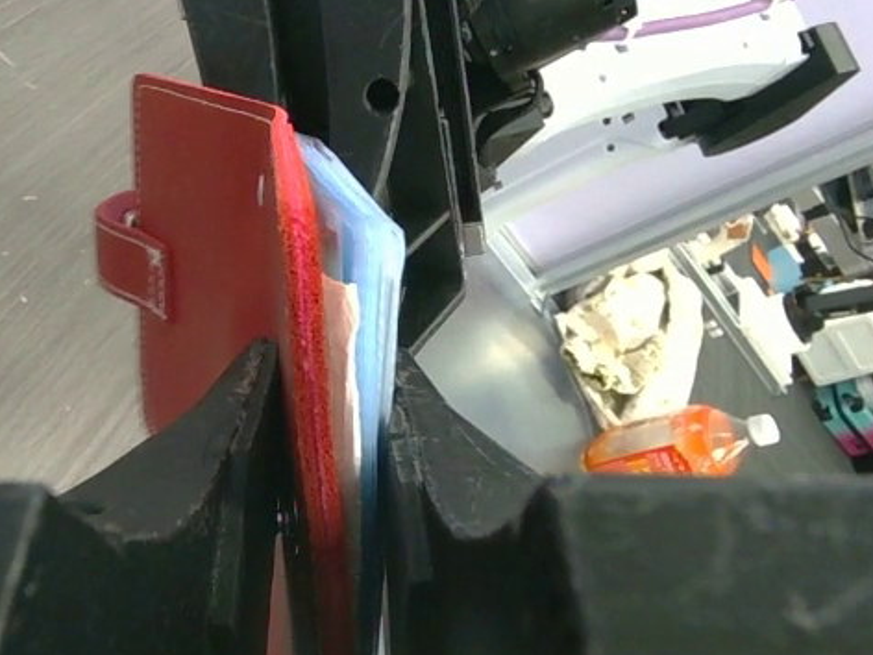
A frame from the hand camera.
remaining stroke from the fingertips to the red cover seen at column 178, row 263: 1.7 cm.
lateral correction for the red cover seen at column 178, row 263: Left.
